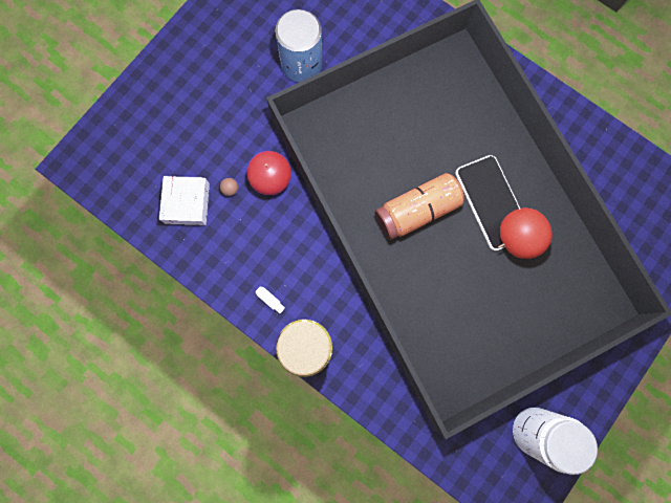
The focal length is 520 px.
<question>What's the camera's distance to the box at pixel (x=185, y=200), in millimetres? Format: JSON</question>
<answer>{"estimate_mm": 862}</answer>
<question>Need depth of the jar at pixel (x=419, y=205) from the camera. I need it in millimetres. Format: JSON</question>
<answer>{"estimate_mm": 834}</answer>
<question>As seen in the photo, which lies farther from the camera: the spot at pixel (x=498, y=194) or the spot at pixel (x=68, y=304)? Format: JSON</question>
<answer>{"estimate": "spot at pixel (x=68, y=304)"}</answer>
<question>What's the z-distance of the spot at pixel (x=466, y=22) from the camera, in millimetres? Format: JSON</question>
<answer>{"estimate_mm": 931}</answer>
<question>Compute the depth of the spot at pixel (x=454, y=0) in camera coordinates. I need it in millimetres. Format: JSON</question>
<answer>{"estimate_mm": 1833}</answer>
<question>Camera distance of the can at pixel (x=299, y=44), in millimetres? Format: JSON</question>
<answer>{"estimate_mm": 827}</answer>
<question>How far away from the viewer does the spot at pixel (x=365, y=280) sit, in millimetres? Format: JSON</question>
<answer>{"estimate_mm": 801}</answer>
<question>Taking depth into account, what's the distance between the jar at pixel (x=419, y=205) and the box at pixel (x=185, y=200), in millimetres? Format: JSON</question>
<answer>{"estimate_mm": 385}</answer>
